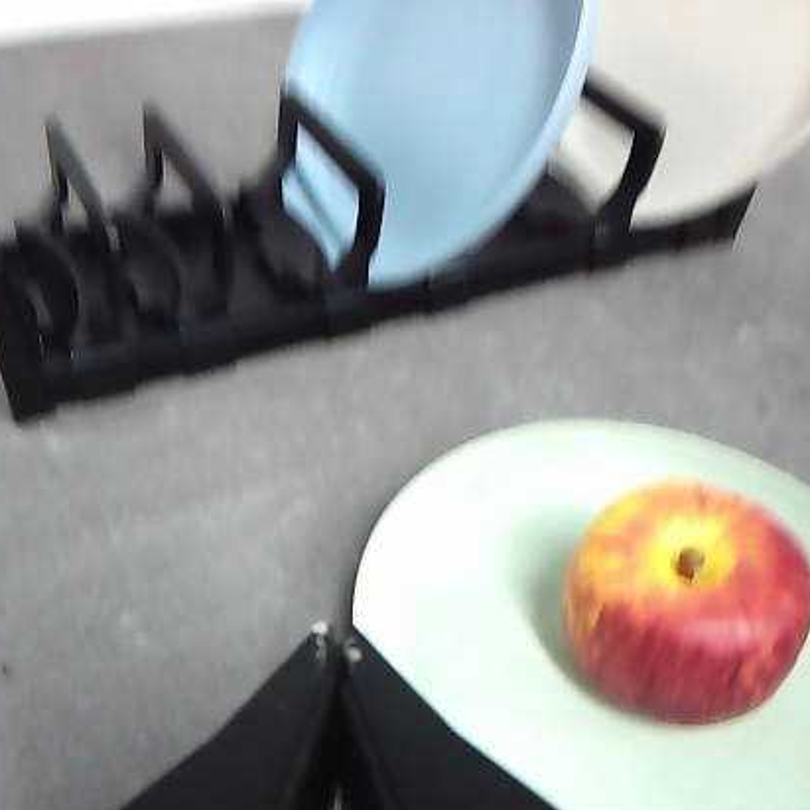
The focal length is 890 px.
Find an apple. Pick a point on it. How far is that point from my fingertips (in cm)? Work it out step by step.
Where the fingertips would meet: pixel (335, 655), depth ≈ 13.3 cm
Apple: pixel (690, 592), depth ≈ 26.2 cm
Ahead = object depth - fingertip depth = 26.2 - 13.3 = 12.9 cm
Right of the fingertips ≈ 10.3 cm
Down from the fingertips ≈ 0.7 cm
Distance = √(ahead² + right² + down²) = √(12.9² + 10.3² + 0.7²) = 16.5 cm
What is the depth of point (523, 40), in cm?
39.2
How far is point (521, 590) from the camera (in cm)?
33.2
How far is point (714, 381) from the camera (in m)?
0.426
